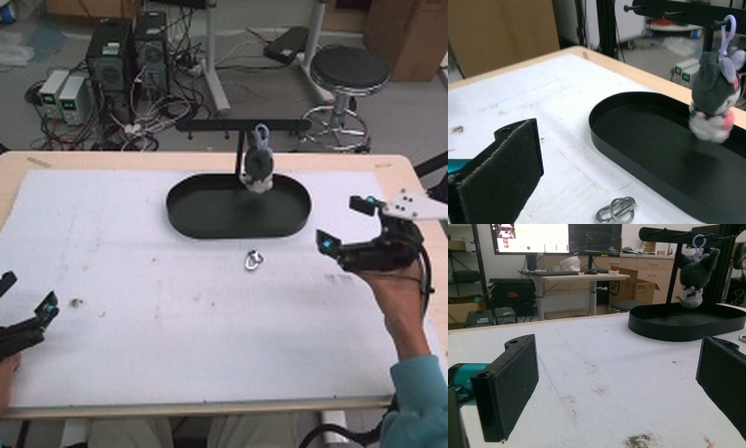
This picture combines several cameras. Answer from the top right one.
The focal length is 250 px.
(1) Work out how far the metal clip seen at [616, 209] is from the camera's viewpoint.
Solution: approx. 11.2 inches
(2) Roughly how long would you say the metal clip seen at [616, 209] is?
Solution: approx. 1.7 inches
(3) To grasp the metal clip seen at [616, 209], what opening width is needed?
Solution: approx. 1.0 inches
